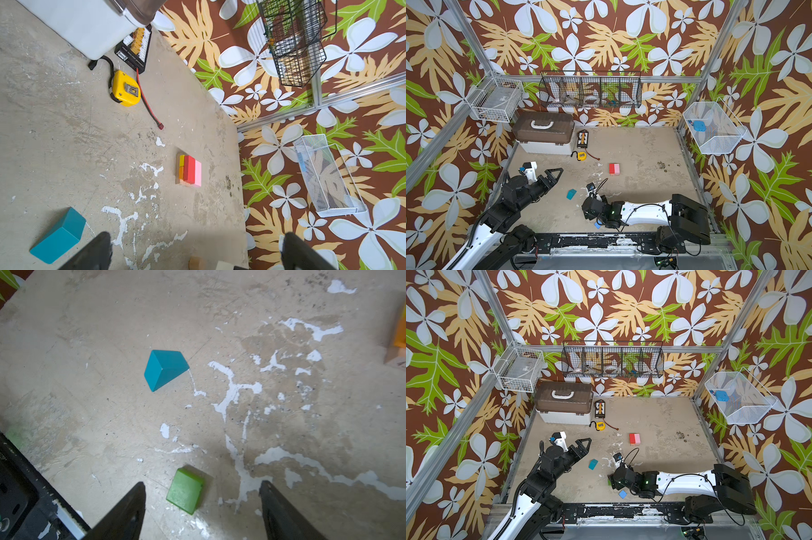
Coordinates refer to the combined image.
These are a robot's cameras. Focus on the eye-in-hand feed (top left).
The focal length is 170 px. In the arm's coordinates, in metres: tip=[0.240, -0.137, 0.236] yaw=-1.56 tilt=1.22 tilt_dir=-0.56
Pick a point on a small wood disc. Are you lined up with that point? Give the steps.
Small wood disc: at (196, 264)
Spot straight below the gripper: (35, 240)
Gap right in the picture ≈ 0.309 m
Gap up in the picture ≈ -0.056 m
Picture right, in the arm's axes = (cos(yaw), sin(yaw)) = (cos(-1.56), sin(-1.56)) = (0.011, -1.000)
Picture up, in the arm's axes = (-sin(yaw), cos(yaw)) = (1.000, 0.011)
Move = gap right · picture right + gap up · picture up = 0.309 · (0.011, -1.000) + (-0.056) · (1.000, 0.011) = (-0.053, -0.310) m
Target = tip + move = (0.240, -0.137) + (-0.053, -0.310) = (0.187, -0.447) m
Length of the move = √((-0.053)² + (-0.310)²) = 0.314 m
Lined up (within 0.02 m)? 0.314 ≥ 0.02, so no
